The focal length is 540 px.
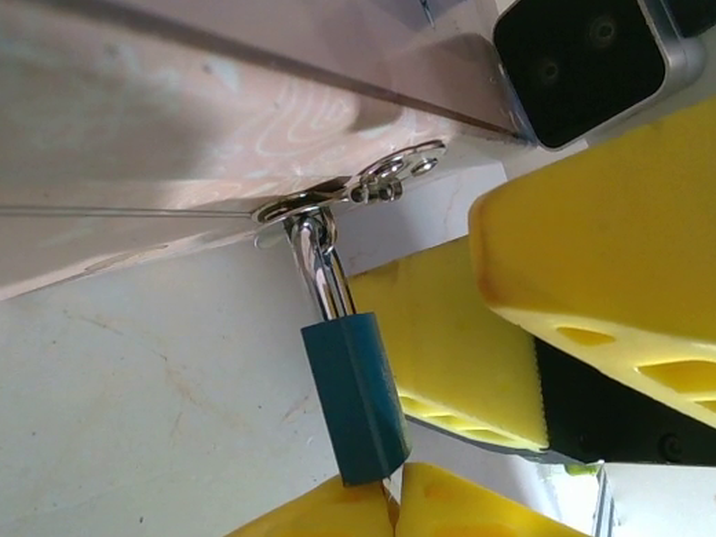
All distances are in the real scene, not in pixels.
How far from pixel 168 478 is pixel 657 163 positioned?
0.370ft

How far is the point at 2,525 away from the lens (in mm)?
91

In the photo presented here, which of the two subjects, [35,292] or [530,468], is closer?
[35,292]

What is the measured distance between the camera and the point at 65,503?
100 mm

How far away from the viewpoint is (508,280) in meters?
0.07

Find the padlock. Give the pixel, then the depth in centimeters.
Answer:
[354,395], 8.1 centimeters

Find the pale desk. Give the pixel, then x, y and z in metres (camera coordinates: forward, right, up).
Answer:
[113,430], at (0.112, -0.050, -0.033)

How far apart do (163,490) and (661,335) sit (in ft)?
0.34

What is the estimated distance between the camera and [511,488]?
319 millimetres

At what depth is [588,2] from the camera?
0.14 m

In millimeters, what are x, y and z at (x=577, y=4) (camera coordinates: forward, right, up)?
(141, 58, 69)

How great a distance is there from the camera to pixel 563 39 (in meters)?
0.14

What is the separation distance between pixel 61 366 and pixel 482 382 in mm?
88

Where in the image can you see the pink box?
(154, 113)

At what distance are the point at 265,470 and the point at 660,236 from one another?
0.391 feet

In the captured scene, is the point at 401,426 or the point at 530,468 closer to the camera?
the point at 401,426

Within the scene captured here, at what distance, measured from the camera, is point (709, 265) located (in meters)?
0.06

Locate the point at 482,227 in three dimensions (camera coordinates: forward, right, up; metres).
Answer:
(0.071, 0.017, 0.005)

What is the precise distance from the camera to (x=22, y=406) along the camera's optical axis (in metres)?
0.10

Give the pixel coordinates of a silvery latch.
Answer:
[375, 182]

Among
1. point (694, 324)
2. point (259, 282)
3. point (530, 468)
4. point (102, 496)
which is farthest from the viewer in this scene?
point (530, 468)
